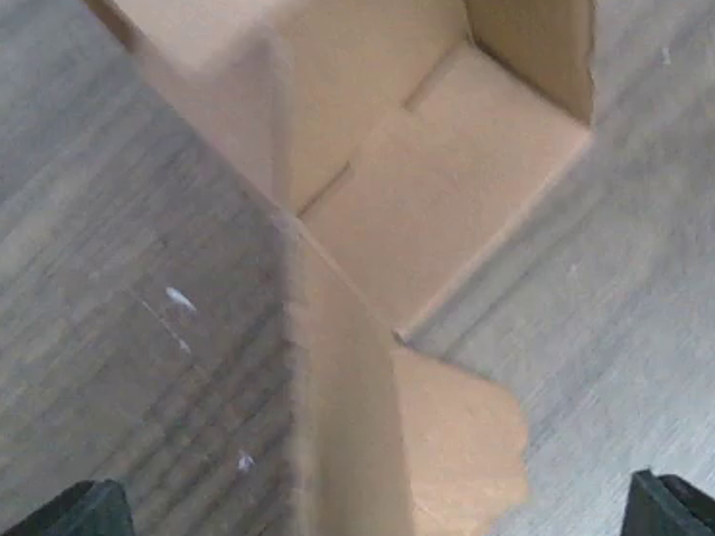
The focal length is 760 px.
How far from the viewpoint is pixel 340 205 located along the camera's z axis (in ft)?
0.92

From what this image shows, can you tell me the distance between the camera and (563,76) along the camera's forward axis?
0.25 meters

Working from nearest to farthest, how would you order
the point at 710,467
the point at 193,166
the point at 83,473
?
1. the point at 710,467
2. the point at 83,473
3. the point at 193,166

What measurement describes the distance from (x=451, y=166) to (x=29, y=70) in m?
0.18

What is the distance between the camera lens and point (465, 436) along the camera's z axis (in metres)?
0.26

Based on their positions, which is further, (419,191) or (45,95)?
(45,95)

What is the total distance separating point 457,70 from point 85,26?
6.03 inches

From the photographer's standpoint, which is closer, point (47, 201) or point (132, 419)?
point (132, 419)

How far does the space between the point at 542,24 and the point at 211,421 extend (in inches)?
6.82

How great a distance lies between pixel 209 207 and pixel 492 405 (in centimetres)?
12.6

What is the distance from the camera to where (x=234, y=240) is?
28.1cm

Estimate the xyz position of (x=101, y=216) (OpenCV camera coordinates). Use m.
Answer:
(-0.098, -0.020, 0.289)

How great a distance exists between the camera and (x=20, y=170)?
0.975 ft

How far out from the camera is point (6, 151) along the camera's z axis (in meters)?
0.30

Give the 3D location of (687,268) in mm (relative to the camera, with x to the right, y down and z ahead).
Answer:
(115, 0, 261)

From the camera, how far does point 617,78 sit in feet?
0.91

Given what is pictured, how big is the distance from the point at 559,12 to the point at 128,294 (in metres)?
0.18

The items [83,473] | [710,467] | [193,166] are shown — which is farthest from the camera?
[193,166]

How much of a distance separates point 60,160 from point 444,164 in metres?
0.15

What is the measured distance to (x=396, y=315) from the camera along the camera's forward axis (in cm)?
26.9

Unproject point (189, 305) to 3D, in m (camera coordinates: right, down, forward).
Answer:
(-0.061, 0.014, 0.278)

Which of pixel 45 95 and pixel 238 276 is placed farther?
pixel 45 95

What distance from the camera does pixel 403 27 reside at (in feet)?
0.81
